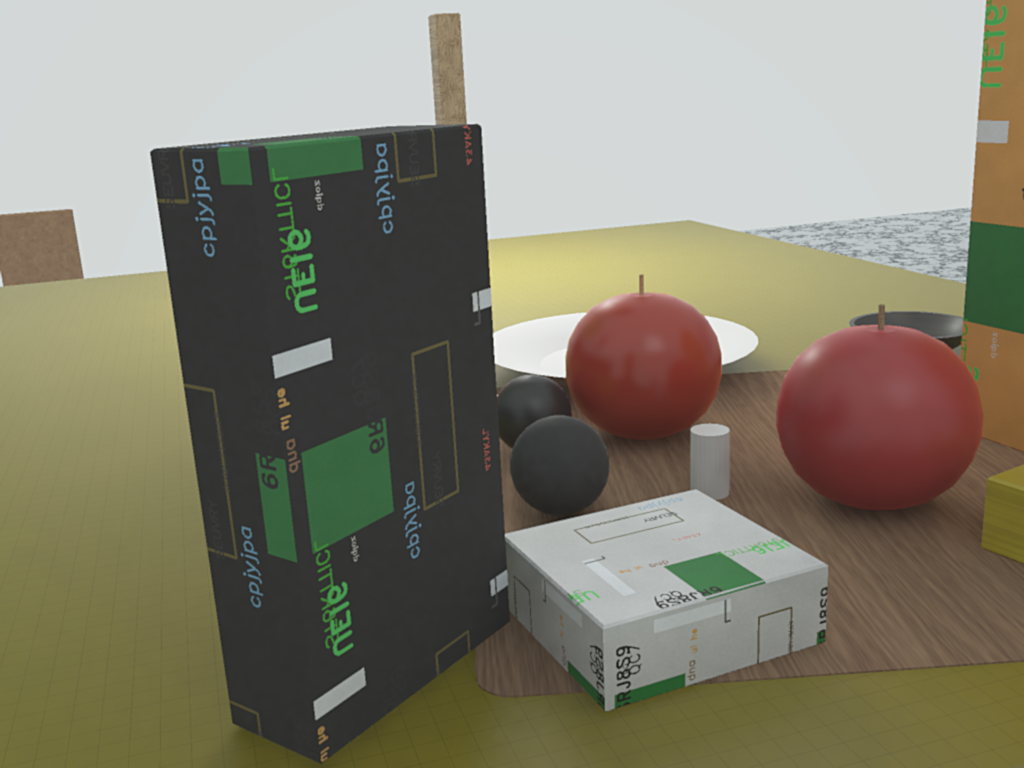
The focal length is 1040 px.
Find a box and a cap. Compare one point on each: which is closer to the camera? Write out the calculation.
Box: at (339, 414), depth: about 27.9 cm
Cap: at (710, 460), depth: about 45.1 cm
Depths: 27.9 < 45.1
Closer to the camera: box
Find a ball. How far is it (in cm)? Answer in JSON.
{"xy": [559, 465], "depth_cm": 42.5}
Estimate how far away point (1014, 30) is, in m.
0.46
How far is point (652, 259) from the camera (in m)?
1.06
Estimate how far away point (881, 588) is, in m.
0.37
